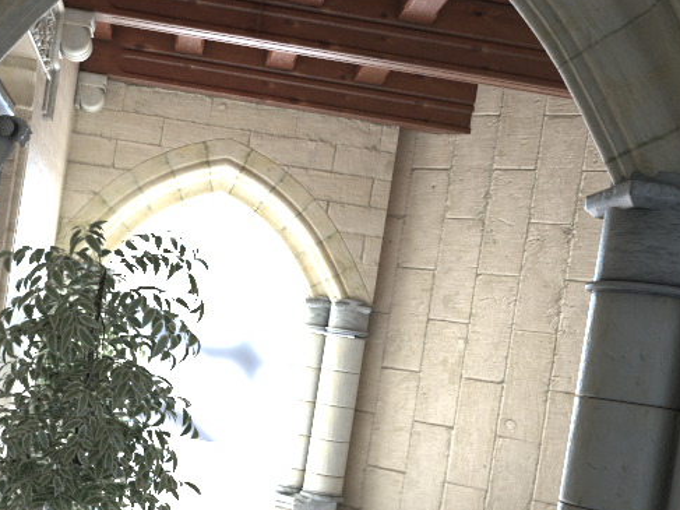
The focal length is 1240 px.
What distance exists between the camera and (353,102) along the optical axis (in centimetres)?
822

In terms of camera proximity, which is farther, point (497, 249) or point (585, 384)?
point (497, 249)

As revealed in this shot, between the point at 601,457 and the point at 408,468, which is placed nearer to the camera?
the point at 601,457

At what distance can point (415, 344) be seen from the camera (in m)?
8.28

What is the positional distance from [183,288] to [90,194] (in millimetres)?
2041

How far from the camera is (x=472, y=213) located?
8.19 m

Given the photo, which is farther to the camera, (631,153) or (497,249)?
(497,249)

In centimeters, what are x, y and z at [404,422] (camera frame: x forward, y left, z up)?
(822, -43, -111)

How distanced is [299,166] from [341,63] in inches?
27.8

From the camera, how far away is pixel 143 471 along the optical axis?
12.1 feet

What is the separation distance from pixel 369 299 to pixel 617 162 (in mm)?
5599

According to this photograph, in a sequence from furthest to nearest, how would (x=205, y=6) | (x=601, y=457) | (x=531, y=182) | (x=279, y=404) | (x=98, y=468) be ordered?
(x=279, y=404)
(x=531, y=182)
(x=205, y=6)
(x=98, y=468)
(x=601, y=457)

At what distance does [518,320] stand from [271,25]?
2.49m

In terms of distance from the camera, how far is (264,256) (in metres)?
10.1

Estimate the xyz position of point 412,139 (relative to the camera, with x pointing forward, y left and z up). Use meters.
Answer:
(8.58, -0.48, 0.77)

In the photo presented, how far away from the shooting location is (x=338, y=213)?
8293 millimetres

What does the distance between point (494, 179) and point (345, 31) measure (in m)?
1.84

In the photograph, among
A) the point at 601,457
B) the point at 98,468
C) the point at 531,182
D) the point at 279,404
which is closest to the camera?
the point at 601,457

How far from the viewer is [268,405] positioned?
32.8 ft

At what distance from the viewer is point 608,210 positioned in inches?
108

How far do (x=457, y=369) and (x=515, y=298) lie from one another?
1.95ft

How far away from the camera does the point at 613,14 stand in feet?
8.73

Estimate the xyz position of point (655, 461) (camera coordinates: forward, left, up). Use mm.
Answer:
(2581, -647, -427)
